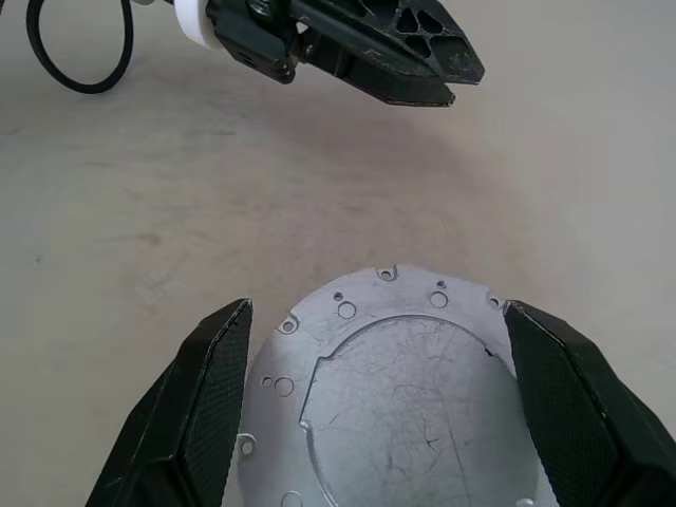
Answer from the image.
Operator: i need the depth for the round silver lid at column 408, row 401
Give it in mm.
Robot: 93 mm
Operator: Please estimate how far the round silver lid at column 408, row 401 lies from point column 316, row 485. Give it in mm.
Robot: 26 mm
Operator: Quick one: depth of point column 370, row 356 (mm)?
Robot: 98 mm
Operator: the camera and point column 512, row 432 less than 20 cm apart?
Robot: yep
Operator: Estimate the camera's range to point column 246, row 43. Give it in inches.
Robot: 5.7 in
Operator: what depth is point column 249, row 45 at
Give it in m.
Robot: 0.146 m
